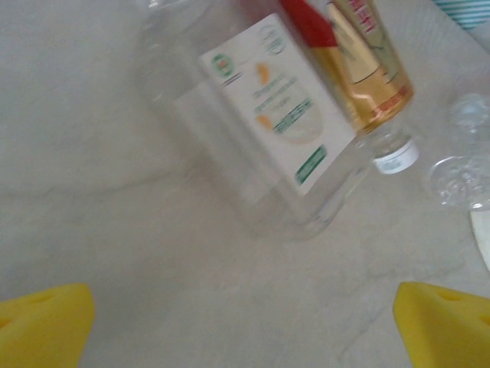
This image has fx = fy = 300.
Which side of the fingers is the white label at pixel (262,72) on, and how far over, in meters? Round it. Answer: Right 0.01m.
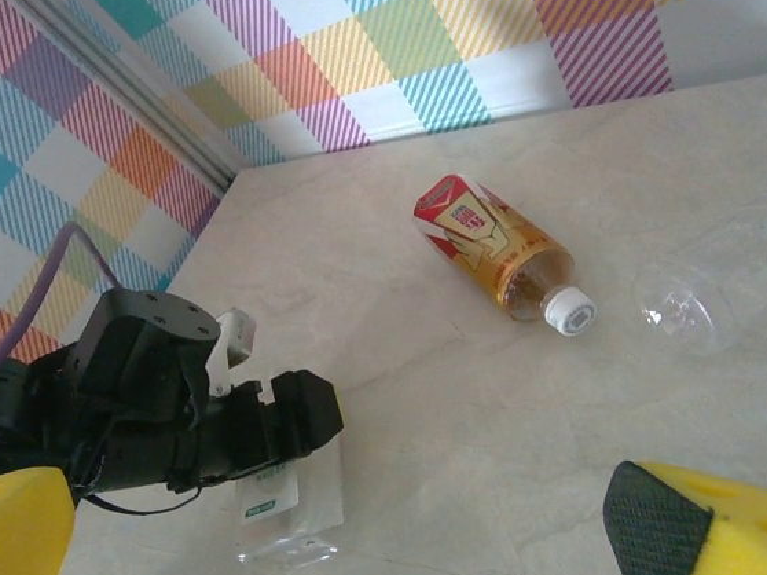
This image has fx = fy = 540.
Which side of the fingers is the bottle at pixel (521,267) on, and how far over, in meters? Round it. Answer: Right 0.13m.
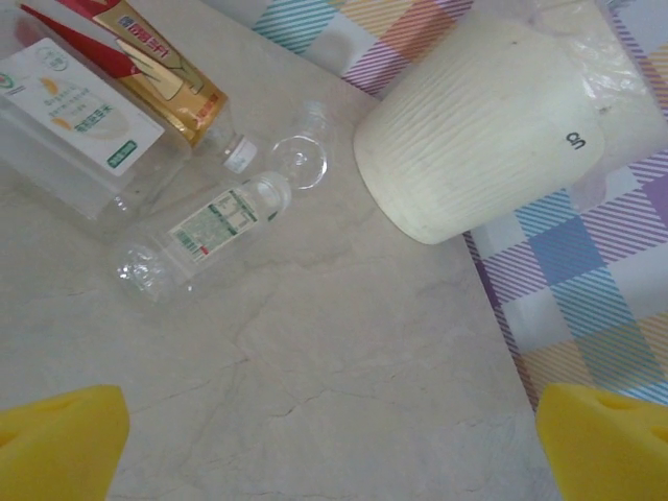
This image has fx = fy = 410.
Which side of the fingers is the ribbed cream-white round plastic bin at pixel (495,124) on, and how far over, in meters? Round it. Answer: Right 0.18m.
